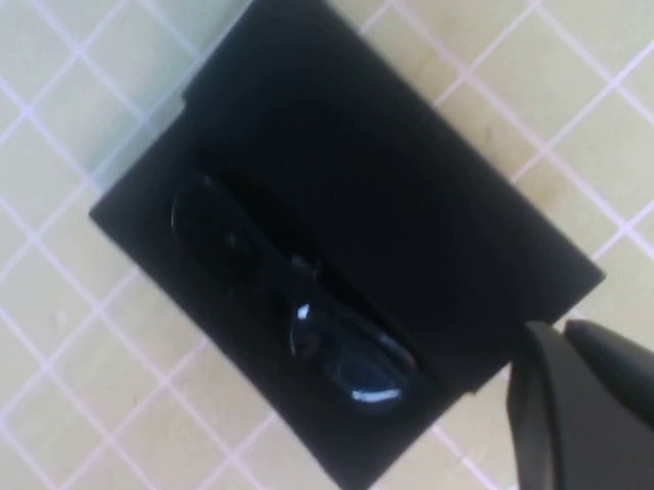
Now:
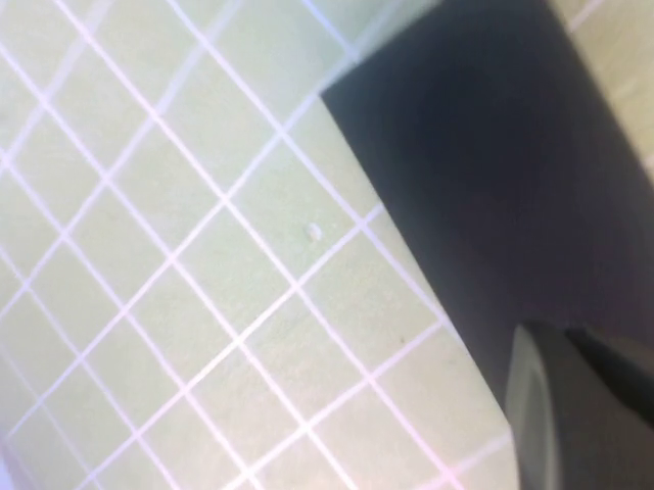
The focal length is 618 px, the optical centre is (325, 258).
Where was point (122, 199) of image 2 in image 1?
out of view
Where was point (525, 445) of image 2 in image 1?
on the gripper
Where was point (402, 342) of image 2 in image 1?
[134, 402]
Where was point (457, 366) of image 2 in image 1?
[177, 417]
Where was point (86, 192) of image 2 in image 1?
out of view
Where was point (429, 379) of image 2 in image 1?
[157, 430]
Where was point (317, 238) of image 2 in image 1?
[63, 323]
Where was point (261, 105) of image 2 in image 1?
[14, 219]
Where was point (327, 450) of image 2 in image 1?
out of view
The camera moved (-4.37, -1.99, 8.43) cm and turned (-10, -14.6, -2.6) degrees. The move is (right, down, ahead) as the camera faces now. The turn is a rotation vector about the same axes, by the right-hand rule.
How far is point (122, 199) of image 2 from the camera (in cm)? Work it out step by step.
Same point in image 1: out of view, so can't triangulate
Estimated depth ≈ 28.3 cm
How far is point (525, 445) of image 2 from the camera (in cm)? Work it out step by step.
Same point in image 1: it moves with the camera, so can't triangulate
Estimated depth ≈ 10.8 cm
